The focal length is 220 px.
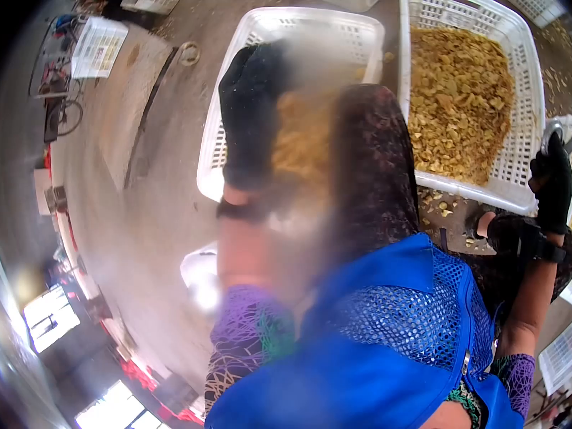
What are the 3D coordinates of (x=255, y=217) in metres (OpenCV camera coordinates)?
(-0.038, 0.004, 0.273)

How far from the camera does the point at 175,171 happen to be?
102.9 cm

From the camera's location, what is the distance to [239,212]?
0.884 feet

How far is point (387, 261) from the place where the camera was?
0.268m

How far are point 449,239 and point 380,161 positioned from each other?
523 millimetres

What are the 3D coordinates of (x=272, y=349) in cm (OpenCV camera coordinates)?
(-1.6, 14.2, 20.0)

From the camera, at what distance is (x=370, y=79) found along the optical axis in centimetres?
33.9

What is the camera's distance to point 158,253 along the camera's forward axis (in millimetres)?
1282

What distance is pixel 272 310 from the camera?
9.52 inches

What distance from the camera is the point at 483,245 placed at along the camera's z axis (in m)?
0.513

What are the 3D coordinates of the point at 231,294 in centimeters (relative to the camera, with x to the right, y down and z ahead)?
(-7.0, 10.1, 26.2)

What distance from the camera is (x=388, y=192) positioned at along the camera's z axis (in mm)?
281

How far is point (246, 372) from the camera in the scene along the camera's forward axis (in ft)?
0.533
